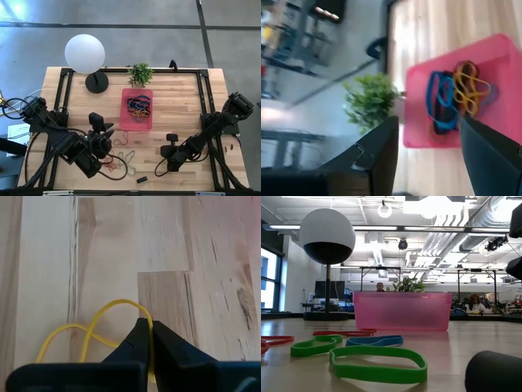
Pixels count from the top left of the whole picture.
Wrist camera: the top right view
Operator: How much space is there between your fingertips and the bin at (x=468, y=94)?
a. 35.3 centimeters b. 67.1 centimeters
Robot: a
